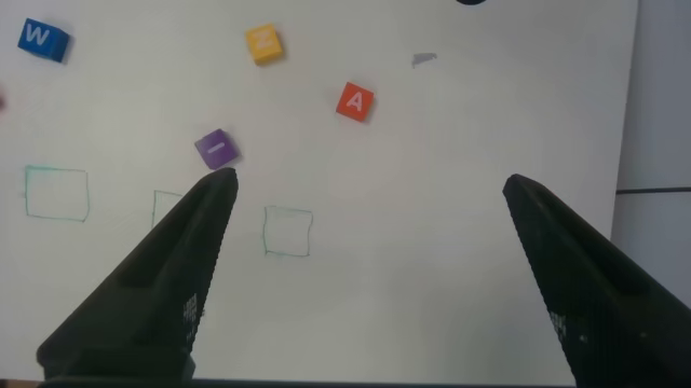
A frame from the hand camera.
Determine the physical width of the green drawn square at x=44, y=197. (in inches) Looks like 2.3 in.
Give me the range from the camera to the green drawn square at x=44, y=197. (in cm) 34.1 cm from the camera.
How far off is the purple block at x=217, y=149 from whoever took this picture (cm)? It's about 34.1 cm away.
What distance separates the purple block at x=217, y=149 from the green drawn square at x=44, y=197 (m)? I get 0.178 m.
